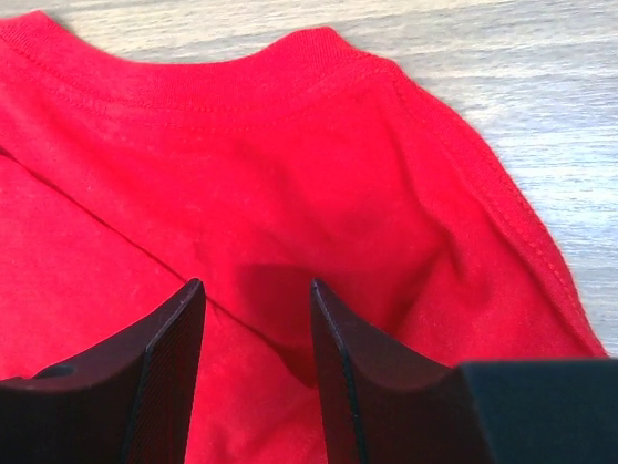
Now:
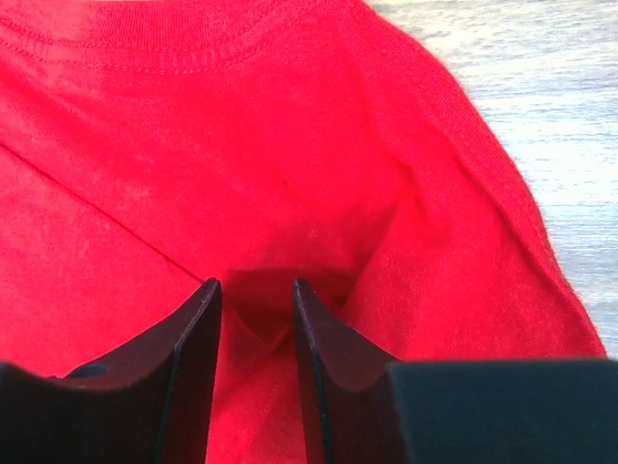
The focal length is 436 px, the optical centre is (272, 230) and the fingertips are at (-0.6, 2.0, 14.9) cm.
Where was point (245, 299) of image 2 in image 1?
[288, 345]
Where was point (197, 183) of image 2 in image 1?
[244, 233]
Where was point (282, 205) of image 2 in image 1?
[324, 257]
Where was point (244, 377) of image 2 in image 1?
[284, 419]
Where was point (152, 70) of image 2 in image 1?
[204, 128]
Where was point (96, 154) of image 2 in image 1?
[149, 203]
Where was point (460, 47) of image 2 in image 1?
[497, 119]
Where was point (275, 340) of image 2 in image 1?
[315, 385]
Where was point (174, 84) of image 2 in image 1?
[224, 142]
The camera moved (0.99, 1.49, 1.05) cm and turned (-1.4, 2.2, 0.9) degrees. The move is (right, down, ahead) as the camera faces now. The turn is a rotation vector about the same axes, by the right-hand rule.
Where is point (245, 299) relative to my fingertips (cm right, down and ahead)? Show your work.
Match in image 1: (288, 345)
Lens distortion: small
Without the rotation = (288, 345) rotated by (1.4, -2.2, -0.9) degrees = (273, 333)
Parallax in y = 333 − 299 = 34 px
Pixels from centre = 333 − 230 = 103 px
Depth = (focal length × move down − pixels from centre × move ahead) / parallax = (436 × 1.49 − 103 × 1.05) / 34 = (649.64 − 108.15) / 34 = 541.49 / 34 = 15.9 cm
Right of the camera = (x − centre x) × depth / focal length = (245 − 272) × 15.9 / 436 = -1.0 cm
Down from the camera = (y − centre y) × depth / focal length = (299 − 230) × 15.9 / 436 = 2.5 cm
Offset = (right, down, depth) − fingertips = (-1.0, 2.5, 15.9) − (-0.6, 2.0, 14.9) = (-0.4, 0.5, 1.0) cm
Between the fingers? maybe
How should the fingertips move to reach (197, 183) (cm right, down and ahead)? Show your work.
Match in image 1: (244, 233)
Lens distortion: small
Without the rotation = (244, 233) rotated by (1.4, -2.2, -0.9) degrees = (227, 223)
Parallax in y = 223 − 183 = 40 px
Pixels from centre = 223 − 230 = -7 px
Depth = (focal length × move down − pixels from centre × move ahead) / parallax = (436 × 1.49 − (-7) × 1.05) / 40 = (649.64 − (-7.35)) / 40 = 656.99 / 40 = 16.4 cm
Right of the camera = (x − centre x) × depth / focal length = (197 − 272) × 16.4 / 436 = -2.8 cm
Down from the camera = (y − centre y) × depth / focal length = (183 − 230) × 16.4 / 436 = -1.8 cm
Offset = (right, down, depth) − fingertips = (-2.8, -1.8, 16.4) − (-0.6, 2.0, 14.9) = (-2.2, -3.8, 1.5) cm
Between the fingers? no
